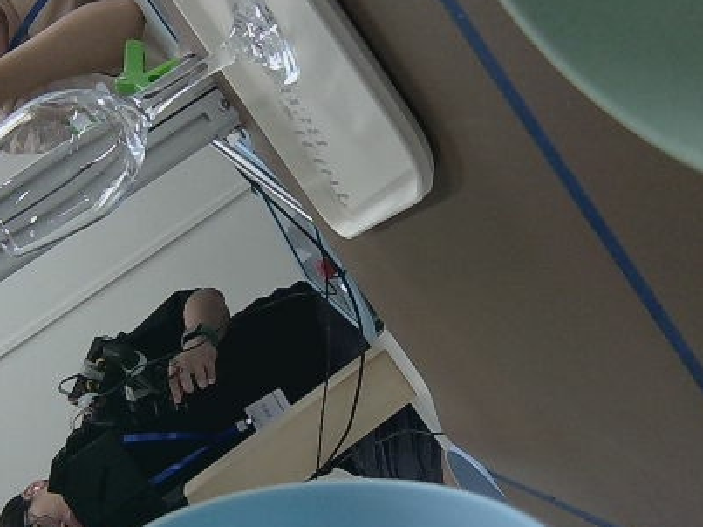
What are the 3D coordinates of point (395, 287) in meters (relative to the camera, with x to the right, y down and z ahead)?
(0.031, 0.017, 0.598)

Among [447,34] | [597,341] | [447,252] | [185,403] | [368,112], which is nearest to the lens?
[447,34]

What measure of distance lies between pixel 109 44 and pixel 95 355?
1.670 feet

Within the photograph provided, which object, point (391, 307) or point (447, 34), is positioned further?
point (391, 307)

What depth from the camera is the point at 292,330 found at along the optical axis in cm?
155.7

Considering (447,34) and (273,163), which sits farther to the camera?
(273,163)

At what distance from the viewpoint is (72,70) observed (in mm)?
1292

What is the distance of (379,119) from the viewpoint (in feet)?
1.363

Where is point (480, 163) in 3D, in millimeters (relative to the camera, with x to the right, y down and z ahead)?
(55, -43, 357)

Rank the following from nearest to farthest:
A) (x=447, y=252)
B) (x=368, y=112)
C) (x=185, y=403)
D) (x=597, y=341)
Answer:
(x=597, y=341) < (x=368, y=112) < (x=447, y=252) < (x=185, y=403)

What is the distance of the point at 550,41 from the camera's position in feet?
0.517

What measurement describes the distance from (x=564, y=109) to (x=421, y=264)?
9.34 inches

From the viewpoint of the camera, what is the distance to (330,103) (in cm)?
46.7

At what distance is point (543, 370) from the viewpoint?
44.5cm

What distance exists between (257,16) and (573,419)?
0.288 meters

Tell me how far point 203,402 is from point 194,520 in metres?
1.339

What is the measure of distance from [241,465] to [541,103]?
41.92 inches

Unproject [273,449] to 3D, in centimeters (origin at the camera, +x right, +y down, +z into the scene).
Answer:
(-12.4, 29.5, 126.8)

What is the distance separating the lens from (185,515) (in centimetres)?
18.1

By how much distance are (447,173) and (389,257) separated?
0.176 meters

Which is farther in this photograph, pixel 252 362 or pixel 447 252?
pixel 252 362

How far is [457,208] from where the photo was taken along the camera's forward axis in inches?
16.08

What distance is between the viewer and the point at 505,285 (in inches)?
16.37
